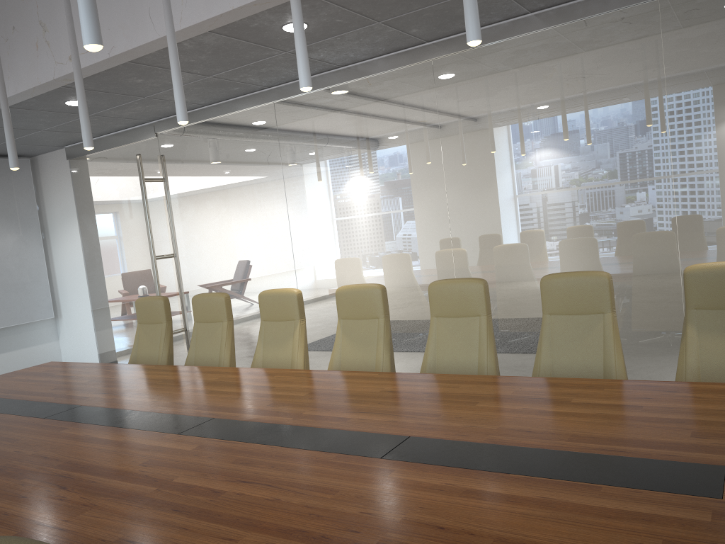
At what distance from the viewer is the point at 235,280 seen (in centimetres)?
781

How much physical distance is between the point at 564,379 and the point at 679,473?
1.28m

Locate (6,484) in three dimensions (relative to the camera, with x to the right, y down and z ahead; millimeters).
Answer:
(-1576, 942, 2781)

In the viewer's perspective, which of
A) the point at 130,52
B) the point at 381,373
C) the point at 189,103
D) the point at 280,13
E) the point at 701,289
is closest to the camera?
the point at 701,289

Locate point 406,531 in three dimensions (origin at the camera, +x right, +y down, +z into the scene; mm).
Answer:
(135, 802, 1941)

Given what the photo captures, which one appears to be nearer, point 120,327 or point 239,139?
point 239,139

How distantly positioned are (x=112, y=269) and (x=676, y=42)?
755cm

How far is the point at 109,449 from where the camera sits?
10.2 ft

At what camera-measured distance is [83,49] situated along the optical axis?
17.9 feet

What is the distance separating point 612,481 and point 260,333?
3.58 m

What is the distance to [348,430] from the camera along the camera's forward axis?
2968 mm

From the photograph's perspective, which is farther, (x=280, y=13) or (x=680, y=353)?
(x=280, y=13)

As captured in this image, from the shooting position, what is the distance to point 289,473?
2.52 metres

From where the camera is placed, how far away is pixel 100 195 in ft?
29.5

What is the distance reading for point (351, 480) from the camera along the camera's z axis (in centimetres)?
238

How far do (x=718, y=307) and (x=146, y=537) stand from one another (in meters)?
3.14

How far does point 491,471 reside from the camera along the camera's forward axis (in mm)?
2313

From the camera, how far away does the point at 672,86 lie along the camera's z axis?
5.01m

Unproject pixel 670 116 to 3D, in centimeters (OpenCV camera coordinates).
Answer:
(247, -125, 504)

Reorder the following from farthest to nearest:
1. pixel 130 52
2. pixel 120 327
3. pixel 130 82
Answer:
1. pixel 120 327
2. pixel 130 82
3. pixel 130 52

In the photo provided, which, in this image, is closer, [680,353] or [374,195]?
[680,353]

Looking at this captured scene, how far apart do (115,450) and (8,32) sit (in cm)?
481

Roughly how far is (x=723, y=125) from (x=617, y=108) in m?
0.80
